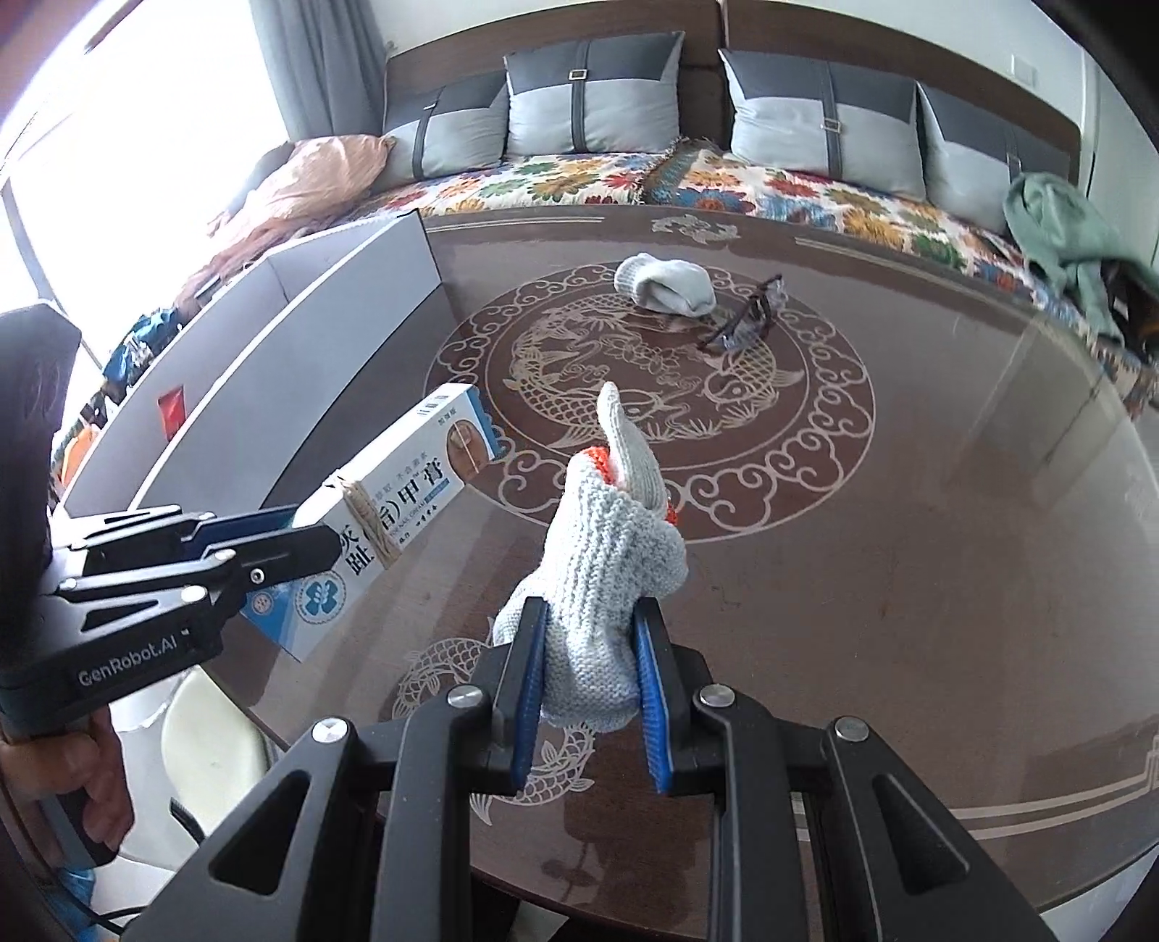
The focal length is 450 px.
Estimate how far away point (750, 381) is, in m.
0.307
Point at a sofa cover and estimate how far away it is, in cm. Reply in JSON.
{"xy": [783, 189], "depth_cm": 74.8}
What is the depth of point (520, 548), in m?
0.253
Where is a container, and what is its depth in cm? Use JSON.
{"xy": [341, 305], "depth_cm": 34.0}
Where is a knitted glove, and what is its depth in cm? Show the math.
Pixel: (609, 573)
Edges: (542, 719), (659, 467)
Apparent size = √((659 − 542)² + (719 − 467)²) = 278 px
Actual size ≈ 7.4 cm
Distance from the camera = focal length × actual size / apparent size = 450 × 7.4 / 278 = 12.0 cm
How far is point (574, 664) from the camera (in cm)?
10.3
